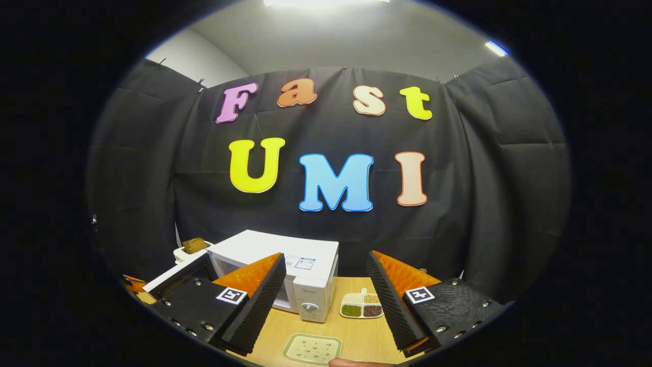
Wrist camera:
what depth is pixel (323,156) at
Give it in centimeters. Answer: 73.1 centimetres
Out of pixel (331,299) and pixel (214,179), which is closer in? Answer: pixel (331,299)
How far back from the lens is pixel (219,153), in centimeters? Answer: 77.1 centimetres
